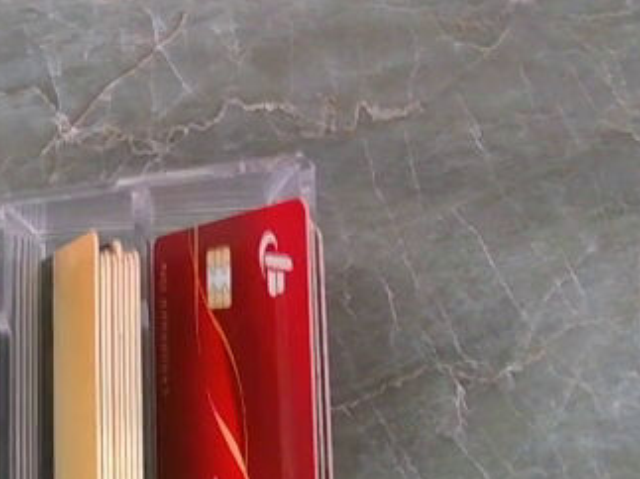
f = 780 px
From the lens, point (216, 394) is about 0.14 m away.
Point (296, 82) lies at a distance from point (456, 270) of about 0.06 m.
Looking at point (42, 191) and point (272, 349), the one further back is point (42, 191).
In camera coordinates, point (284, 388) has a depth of 0.13 m.
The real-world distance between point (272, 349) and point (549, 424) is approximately 0.08 m.
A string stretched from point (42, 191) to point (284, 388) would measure 0.11 m.
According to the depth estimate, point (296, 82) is 0.20 m from the camera.
